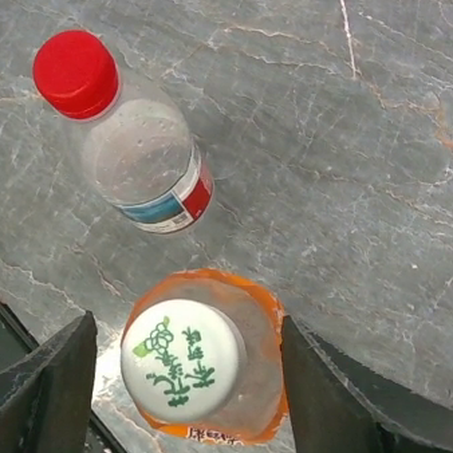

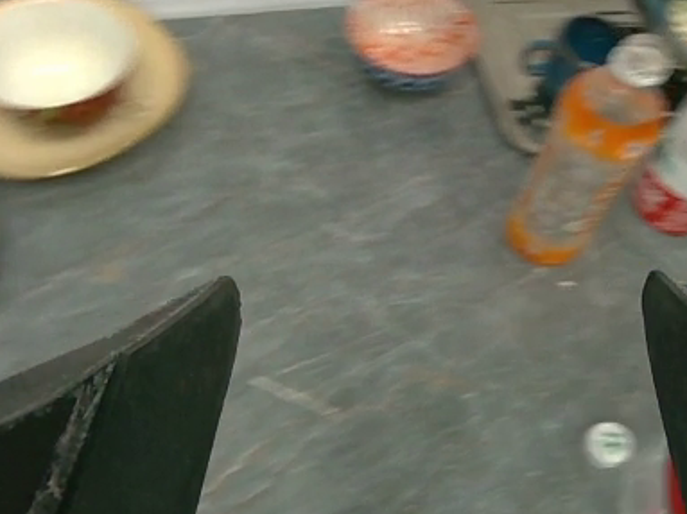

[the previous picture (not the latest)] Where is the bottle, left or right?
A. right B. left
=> B.
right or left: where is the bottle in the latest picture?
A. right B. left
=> A.
